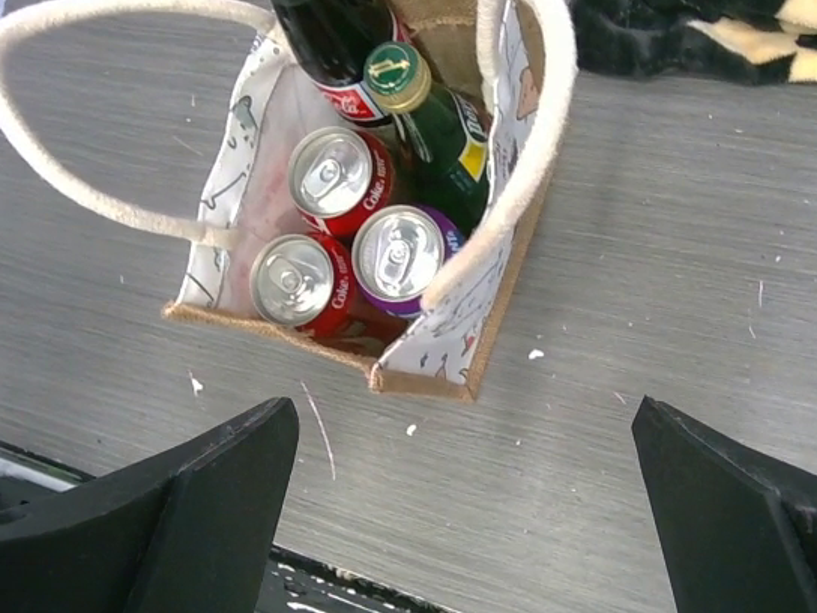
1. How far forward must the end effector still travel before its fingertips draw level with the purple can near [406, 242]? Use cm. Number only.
16.8
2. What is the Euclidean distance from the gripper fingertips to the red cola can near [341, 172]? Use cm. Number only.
23.2
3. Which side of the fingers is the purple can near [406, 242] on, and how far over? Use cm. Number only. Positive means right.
-3.4
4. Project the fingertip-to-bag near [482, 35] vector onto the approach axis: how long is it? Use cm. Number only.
17.2
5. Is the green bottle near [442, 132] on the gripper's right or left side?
left
